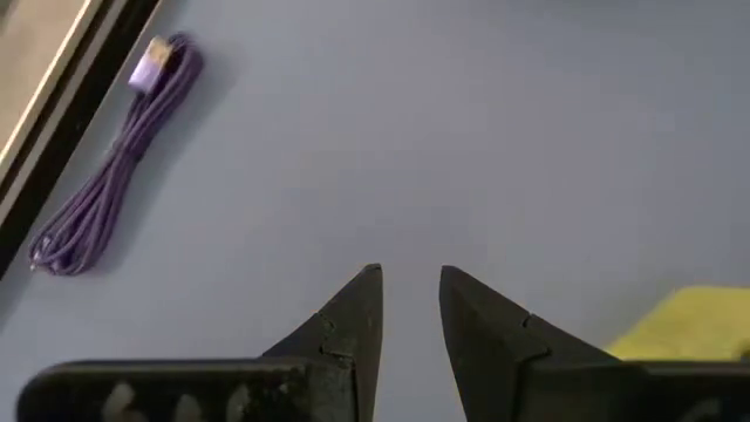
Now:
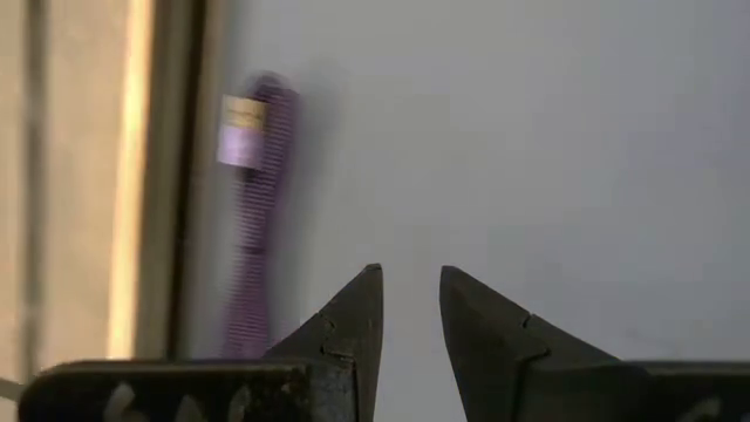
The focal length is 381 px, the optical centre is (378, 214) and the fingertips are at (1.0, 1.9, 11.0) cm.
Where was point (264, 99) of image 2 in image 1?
[172, 49]
